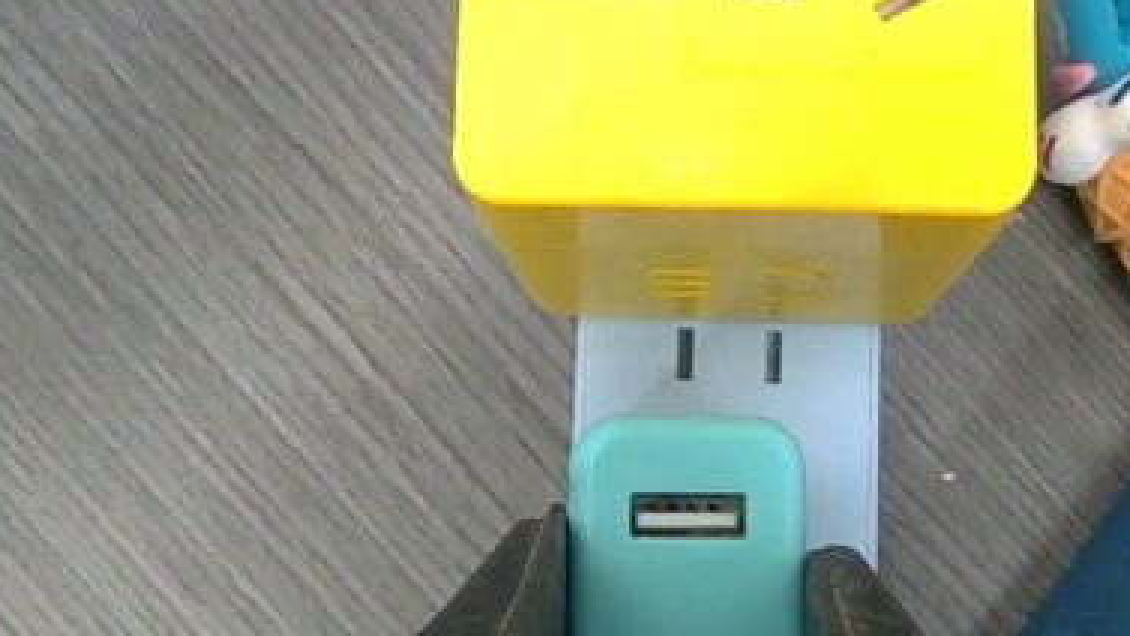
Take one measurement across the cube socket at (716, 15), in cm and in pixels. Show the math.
True span ≈ 5.9 cm
Edges: (457, 15), (1035, 15)
Apparent span = 1035 - 457 = 578 px
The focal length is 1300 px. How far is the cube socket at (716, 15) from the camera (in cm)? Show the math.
Distance = focal length · true span / apparent span = 1300 · 5.9 / 578 = 13.3 cm
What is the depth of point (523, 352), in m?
0.213
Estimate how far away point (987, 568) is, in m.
0.212
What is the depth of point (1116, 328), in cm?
21.8
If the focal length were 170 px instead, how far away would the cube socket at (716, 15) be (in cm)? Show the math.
Distance = focal length · true span / apparent span = 170 · 5.9 / 578 = 1.7 cm
